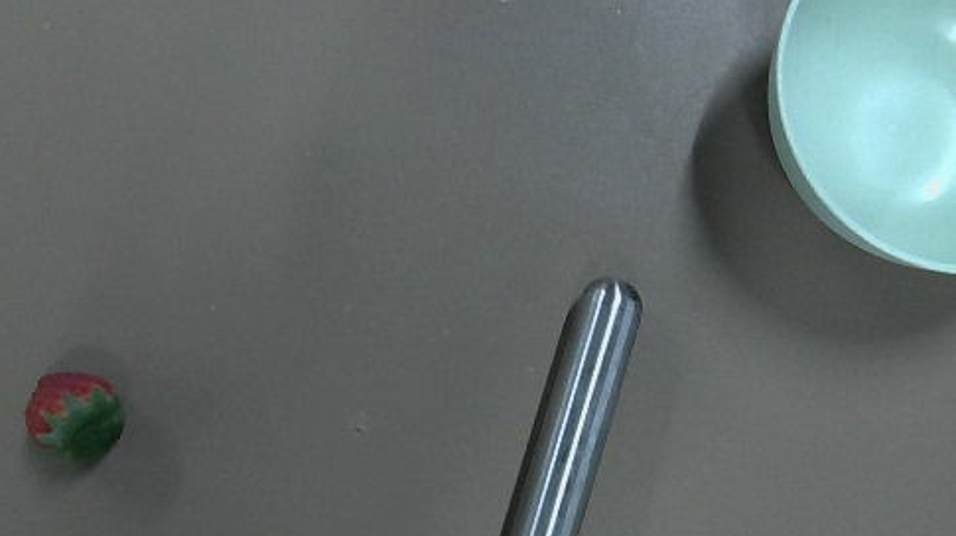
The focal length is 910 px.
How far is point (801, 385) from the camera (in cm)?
35.9
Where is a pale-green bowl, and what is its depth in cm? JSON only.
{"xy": [953, 62], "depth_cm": 35.8}
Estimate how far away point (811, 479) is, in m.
0.356
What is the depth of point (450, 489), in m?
0.351
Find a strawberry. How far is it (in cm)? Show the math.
Position in the image: (71, 410)
Opposite edges: (31, 395), (120, 432)
Apparent span = sqrt((120 - 31)^2 + (432 - 395)^2) = 96 px
Real span ≈ 3.3 cm
Depth = focal length * real span / apparent span = 910 * 3.3 / 96 = 31.3 cm
